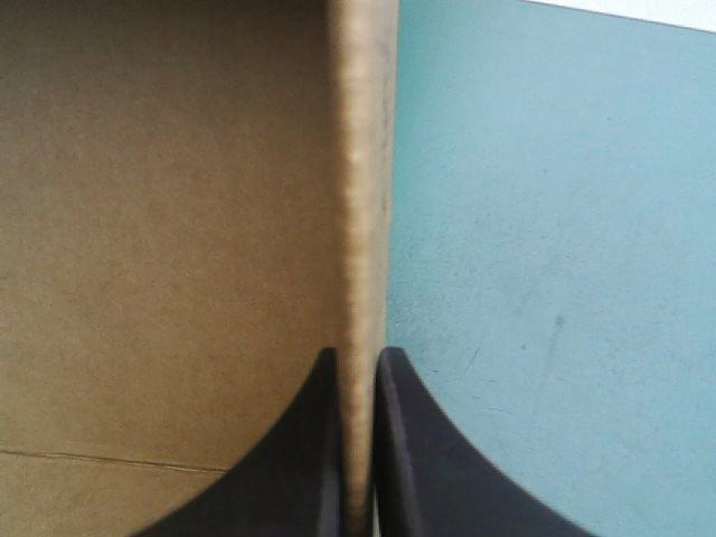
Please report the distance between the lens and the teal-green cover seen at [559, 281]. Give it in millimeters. around 468 millimeters
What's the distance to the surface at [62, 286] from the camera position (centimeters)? around 18.3 centimeters
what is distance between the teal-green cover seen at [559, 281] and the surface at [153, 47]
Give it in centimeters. around 39.5 centimeters
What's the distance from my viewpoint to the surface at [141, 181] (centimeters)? around 17.0 centimeters
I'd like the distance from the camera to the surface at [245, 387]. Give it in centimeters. around 18.5 centimeters
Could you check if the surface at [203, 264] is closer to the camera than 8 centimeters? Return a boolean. false
